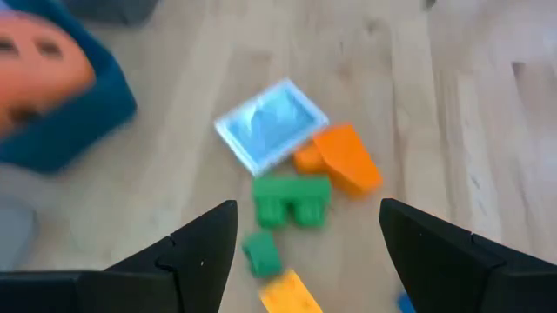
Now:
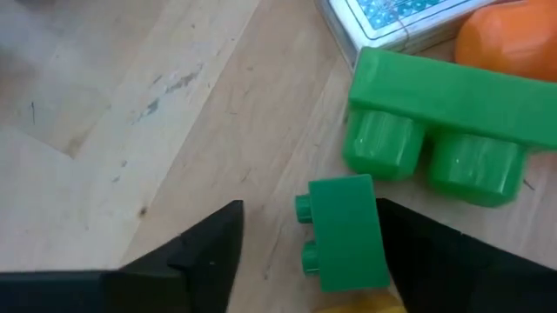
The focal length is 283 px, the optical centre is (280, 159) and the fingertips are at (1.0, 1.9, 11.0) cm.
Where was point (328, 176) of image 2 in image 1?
[253, 232]
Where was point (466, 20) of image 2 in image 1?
[293, 155]
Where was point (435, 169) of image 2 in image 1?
[296, 216]
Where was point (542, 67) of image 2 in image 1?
[320, 169]
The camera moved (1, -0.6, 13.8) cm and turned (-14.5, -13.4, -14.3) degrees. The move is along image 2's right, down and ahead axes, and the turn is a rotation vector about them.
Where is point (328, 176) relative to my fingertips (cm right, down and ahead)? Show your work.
Match in image 1: (253, 232)
Lens distortion: small, but the point shifts too little to triangulate reliably
Depth by eye ≈ 11.4 cm
Right of the camera = (x − centre x) × depth / focal length = (328 − 280) × 11.4 / 283 = 1.9 cm
Down from the camera = (y − centre y) × depth / focal length = (176 − 159) × 11.4 / 283 = 0.7 cm
Offset = (right, down, depth) − fingertips = (1.9, 0.7, 11.4) − (1.0, 1.9, 11.0) = (0.9, -1.2, 0.4) cm
Would the fingertips close on that exact spot? maybe
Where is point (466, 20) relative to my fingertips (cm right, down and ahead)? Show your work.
Match in image 1: (293, 155)
Lens distortion: small
Without the rotation = (293, 155) rotated by (14.5, 13.4, 14.3) degrees = (373, 93)
Disparity in x = 373 − 466 = -93 px
Pixels from centre = 373 − 280 = 93 px
Depth = (focal length × move right − pixels from centre × move ahead) / disparity = (283 × 1 − 93 × 13.8) / (-93) = (283 − 1283.4) / (-93) = -1000.4 / (-93) = 10.8 cm
Right of the camera ≈ 7.3 cm
Down from the camera ≈ -5.3 cm
Offset = (right, down, depth) − fingertips = (7.3, -5.3, 10.8) − (1.0, 1.9, 11.0) = (6.3, -7.2, -0.2) cm
Would the fingertips close on that exact spot? no
